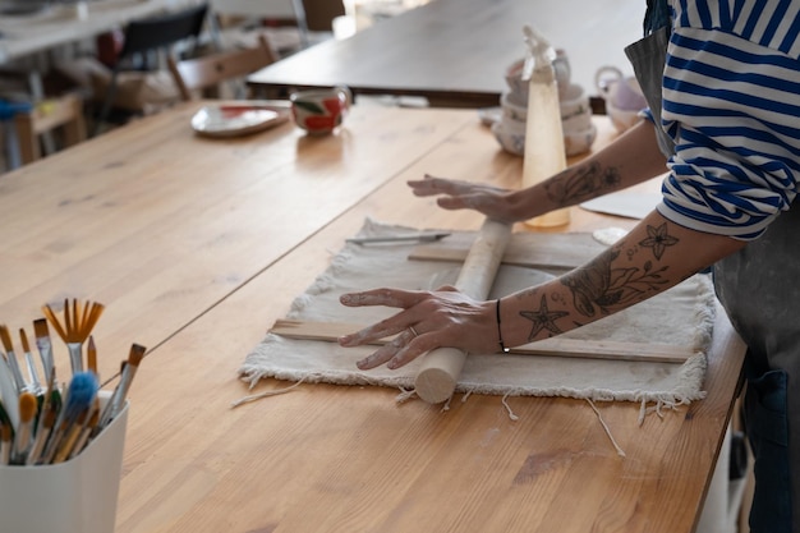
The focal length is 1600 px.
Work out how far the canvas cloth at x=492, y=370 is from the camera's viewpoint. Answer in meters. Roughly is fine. 1.80 meters
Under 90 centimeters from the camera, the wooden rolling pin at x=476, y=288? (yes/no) no
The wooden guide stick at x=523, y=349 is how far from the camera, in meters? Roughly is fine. 1.83 meters
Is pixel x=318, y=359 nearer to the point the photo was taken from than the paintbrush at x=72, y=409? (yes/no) no
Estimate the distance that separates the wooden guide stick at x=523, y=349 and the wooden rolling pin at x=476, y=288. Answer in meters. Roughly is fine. 0.12 meters
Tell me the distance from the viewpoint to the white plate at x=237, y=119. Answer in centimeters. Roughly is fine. 284 centimeters
